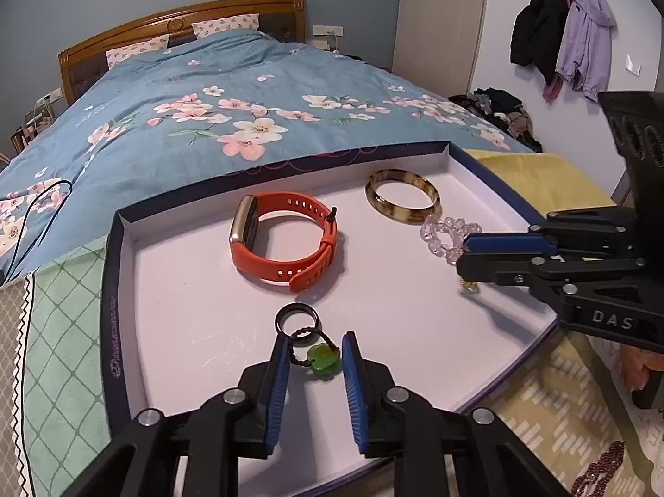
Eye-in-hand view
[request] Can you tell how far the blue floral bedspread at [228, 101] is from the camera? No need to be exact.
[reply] 584mm.
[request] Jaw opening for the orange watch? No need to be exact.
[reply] 62mm.
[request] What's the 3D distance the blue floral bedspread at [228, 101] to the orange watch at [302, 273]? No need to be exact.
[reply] 632mm.
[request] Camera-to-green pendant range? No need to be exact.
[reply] 126mm.
